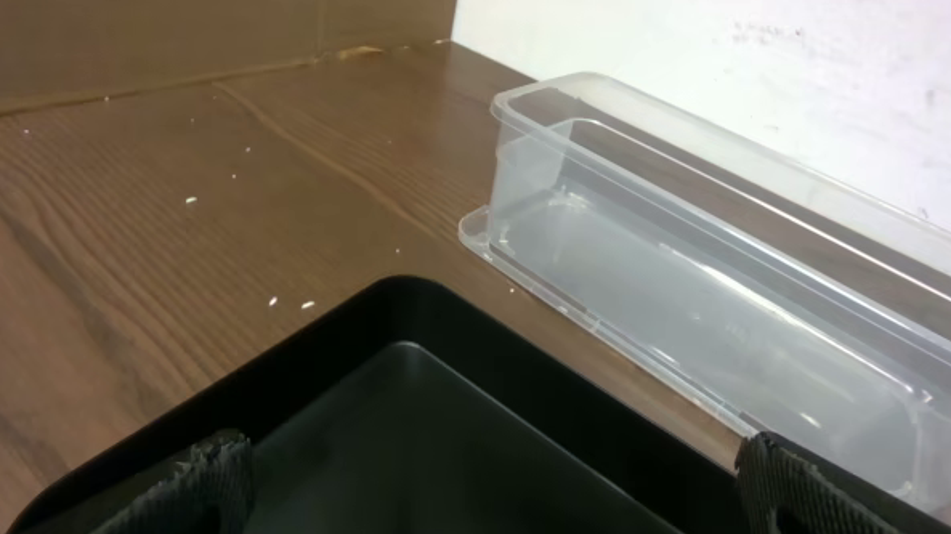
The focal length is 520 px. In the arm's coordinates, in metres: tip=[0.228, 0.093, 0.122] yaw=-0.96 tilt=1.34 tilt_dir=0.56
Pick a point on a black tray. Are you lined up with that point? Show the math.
Black tray: at (449, 453)
Spot straight below the gripper: below the image
Gap right in the image ≈ 0.007 m
Gap up in the image ≈ 0.081 m
Image right, in the arm's axes = (cos(yaw), sin(yaw)) = (cos(-0.96), sin(-0.96)) = (0.574, -0.819)
Image up, in the arm's axes = (-sin(yaw), cos(yaw)) = (0.819, 0.574)
Move = gap right × image right + gap up × image up = 0.007 × (0.574, -0.819) + 0.081 × (0.819, 0.574) = (0.070, 0.041) m
New position = tip + move = (0.228, 0.093) + (0.070, 0.041) = (0.298, 0.134) m
Length of the move = √(0.070² + 0.041²) = 0.081 m
Lined up (within 0.02 m)? 0.081 ≥ 0.02, so no
